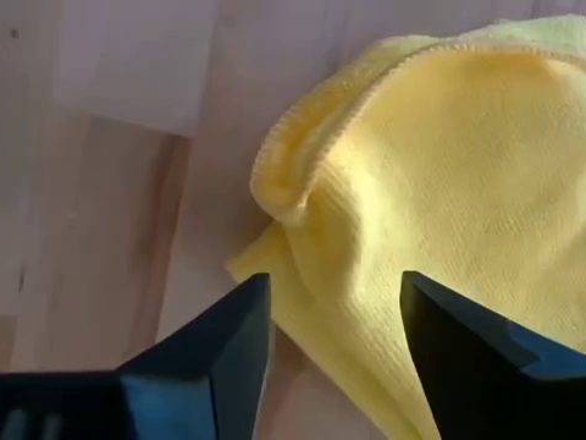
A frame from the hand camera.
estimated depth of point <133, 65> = 13 cm
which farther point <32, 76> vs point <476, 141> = point <476, 141>
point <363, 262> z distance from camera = 14 cm
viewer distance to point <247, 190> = 14 cm
